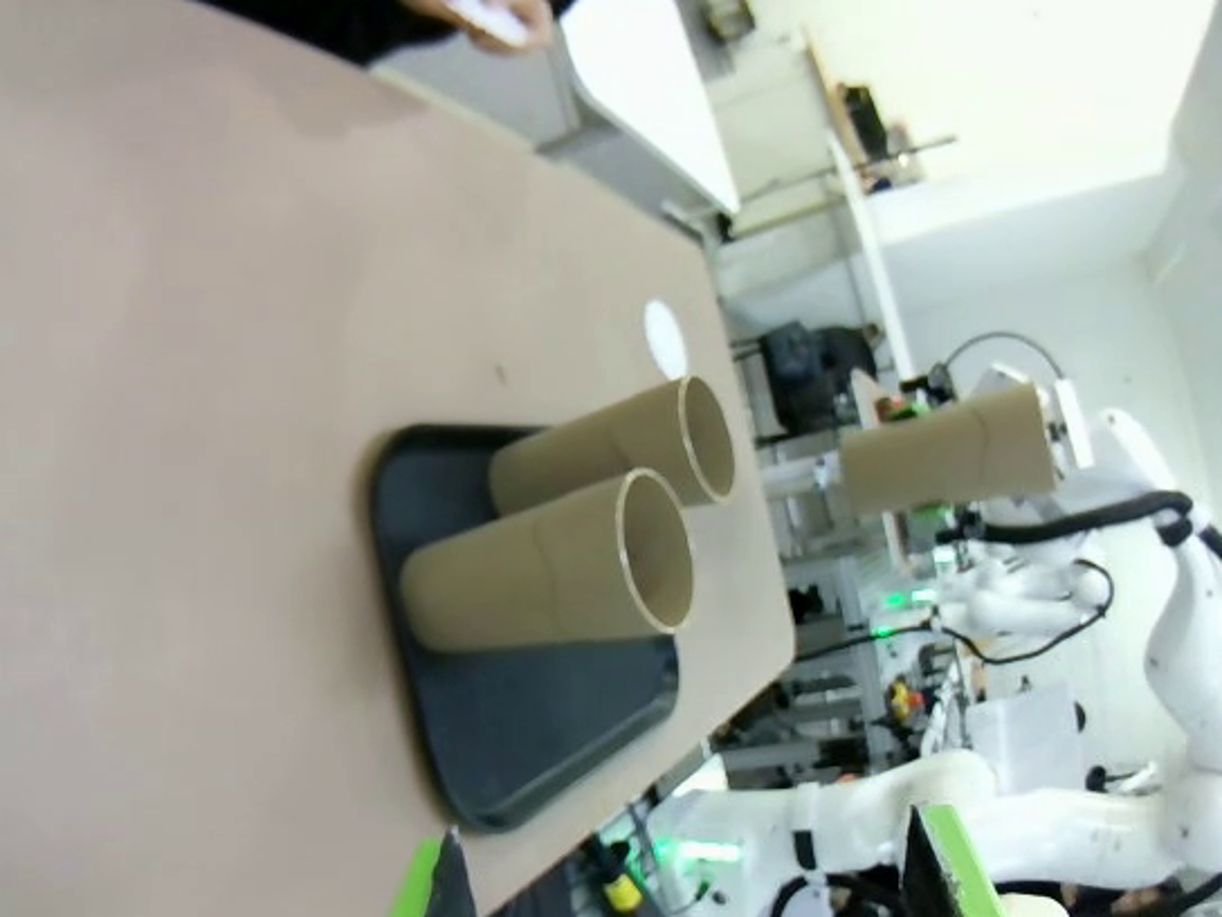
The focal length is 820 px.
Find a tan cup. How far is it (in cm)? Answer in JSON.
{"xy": [591, 565], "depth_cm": 39.2}
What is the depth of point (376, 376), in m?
0.488
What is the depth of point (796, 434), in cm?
349.5
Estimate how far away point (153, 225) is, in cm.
34.9
